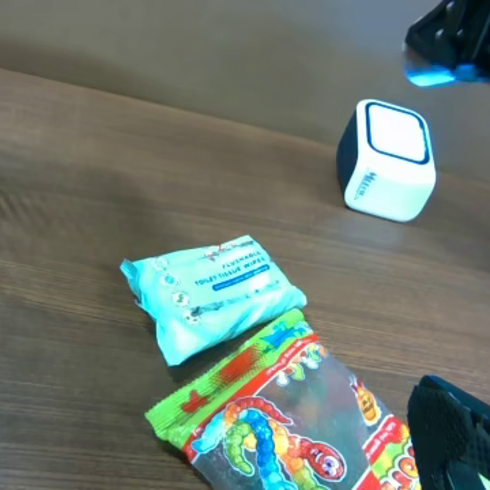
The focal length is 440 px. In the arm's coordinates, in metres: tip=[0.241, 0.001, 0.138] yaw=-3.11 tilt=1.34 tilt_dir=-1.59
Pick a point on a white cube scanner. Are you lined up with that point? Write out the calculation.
White cube scanner: pixel (388, 162)
Spot straight below the gripper: below the picture
Gap right in the picture ≈ 0.241 m
Gap up in the picture ≈ 0.363 m
Picture right, in the arm's axes = (cos(yaw), sin(yaw)) = (cos(-3.11), sin(-3.11)) = (-1.000, -0.032)
Picture up, in the arm's axes = (-sin(yaw), cos(yaw)) = (0.032, -1.000)
Move = gap right · picture right + gap up · picture up = 0.241 · (-1.000, -0.032) + 0.363 · (0.032, -1.000) = (-0.229, -0.371) m
Target = tip + move = (0.241, 0.001) + (-0.229, -0.371) = (0.012, -0.370) m
Length of the move = √((-0.229)² + (-0.371)²) = 0.436 m
Lined up (within 0.02 m)? 0.436 ≥ 0.02, so no
